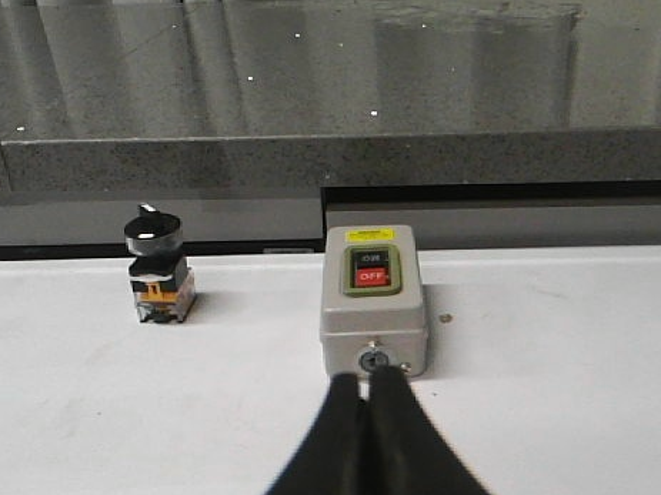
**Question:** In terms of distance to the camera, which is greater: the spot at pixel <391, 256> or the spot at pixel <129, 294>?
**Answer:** spot at pixel <129, 294>

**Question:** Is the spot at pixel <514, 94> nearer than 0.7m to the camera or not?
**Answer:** Yep.

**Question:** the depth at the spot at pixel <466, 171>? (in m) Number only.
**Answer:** 0.499

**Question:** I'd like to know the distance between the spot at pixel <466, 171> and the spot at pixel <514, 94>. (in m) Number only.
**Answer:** 0.110

